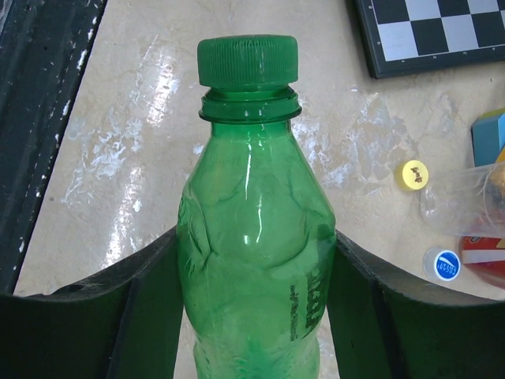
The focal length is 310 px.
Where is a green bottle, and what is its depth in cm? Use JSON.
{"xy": [256, 223], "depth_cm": 9.4}
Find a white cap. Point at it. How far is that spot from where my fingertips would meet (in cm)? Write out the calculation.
Where the fingertips would meet: pixel (255, 231), depth ≈ 14.9 cm
White cap: pixel (440, 262), depth ≈ 29.0 cm
Ahead = object depth − fingertip depth = 29.0 − 14.9 = 14.1 cm
Right of the fingertips ≈ 17.3 cm
Down from the fingertips ≈ 4.6 cm
Total distance = √(ahead² + right² + down²) = √(14.1² + 17.3² + 4.6²) = 22.8 cm
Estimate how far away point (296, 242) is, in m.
0.099
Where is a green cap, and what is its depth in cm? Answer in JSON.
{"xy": [239, 62], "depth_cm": 8.2}
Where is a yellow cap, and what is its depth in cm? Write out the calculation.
Pixel: (411, 174)
Edge pixels: (394, 175), (428, 175)
Apparent size = 428 − 394 = 34 px
Actual size ≈ 3.1 cm
Distance = focal length × actual size / apparent size = 310 × 3.1 / 34 = 28.3 cm
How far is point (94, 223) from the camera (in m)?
0.251
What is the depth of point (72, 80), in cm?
25.4
